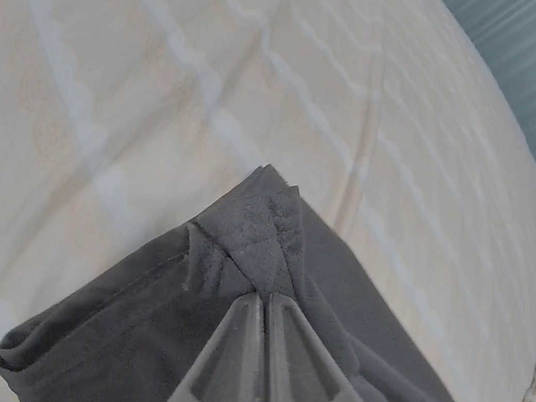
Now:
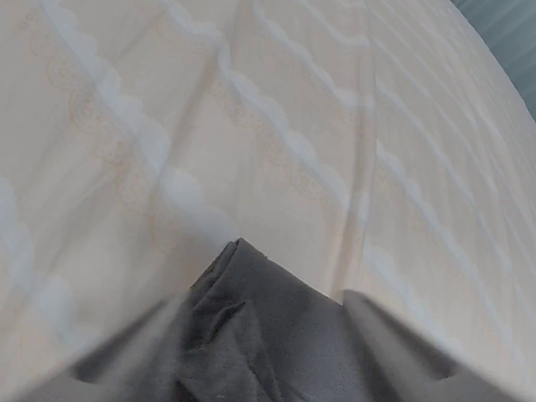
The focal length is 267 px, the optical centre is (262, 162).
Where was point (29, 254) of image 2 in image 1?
[98, 144]
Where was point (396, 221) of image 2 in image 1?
[390, 193]
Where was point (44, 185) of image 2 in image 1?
[120, 97]
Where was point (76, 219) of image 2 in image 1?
[142, 126]
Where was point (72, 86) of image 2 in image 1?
[148, 33]
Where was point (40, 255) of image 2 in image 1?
[107, 146]
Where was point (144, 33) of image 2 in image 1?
[205, 8]
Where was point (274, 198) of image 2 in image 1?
[294, 147]
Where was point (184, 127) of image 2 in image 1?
[232, 80]
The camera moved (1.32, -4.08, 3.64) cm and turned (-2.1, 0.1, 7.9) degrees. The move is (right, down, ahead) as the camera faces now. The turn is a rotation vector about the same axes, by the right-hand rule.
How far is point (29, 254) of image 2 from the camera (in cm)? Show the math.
Match in image 1: (98, 144)
Lens distortion: too large to triangulate
Depth by eye ≈ 8.7 cm
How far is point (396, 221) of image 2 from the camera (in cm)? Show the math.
Match in image 1: (390, 193)
Lens distortion: too large to triangulate
Depth by eye ≈ 18.7 cm
